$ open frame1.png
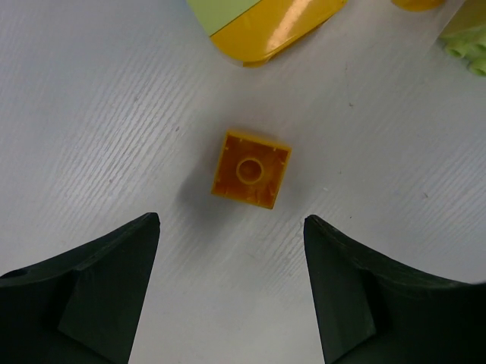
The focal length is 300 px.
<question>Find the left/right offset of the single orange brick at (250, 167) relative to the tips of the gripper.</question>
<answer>right by 1.1 centimetres</answer>
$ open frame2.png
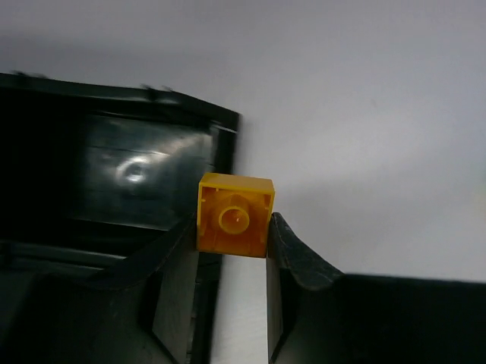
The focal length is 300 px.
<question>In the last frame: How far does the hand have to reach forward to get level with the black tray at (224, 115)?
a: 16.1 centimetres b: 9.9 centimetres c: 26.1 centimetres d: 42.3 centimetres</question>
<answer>b</answer>
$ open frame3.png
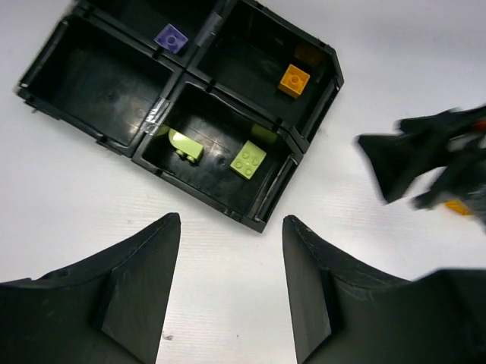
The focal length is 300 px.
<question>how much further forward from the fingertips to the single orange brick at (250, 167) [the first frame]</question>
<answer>1.5 centimetres</answer>
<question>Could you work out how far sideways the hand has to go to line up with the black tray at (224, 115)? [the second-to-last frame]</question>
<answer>left by 0.7 centimetres</answer>
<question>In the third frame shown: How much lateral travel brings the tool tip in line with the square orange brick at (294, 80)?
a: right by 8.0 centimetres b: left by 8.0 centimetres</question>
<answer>a</answer>
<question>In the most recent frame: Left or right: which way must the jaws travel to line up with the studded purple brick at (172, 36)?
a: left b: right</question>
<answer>a</answer>
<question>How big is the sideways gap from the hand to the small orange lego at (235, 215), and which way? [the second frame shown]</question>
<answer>right by 0.4 centimetres</answer>
